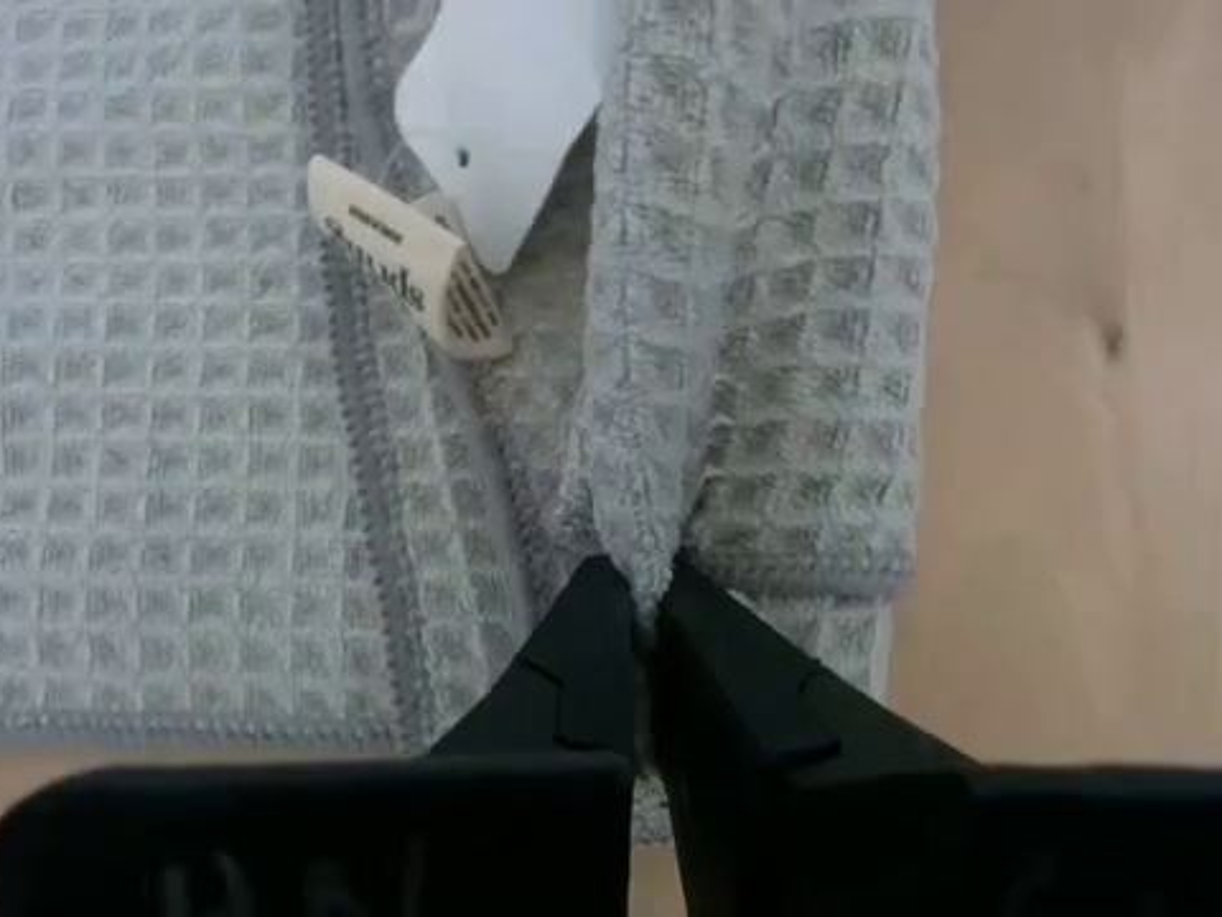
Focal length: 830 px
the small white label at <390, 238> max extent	39 mm
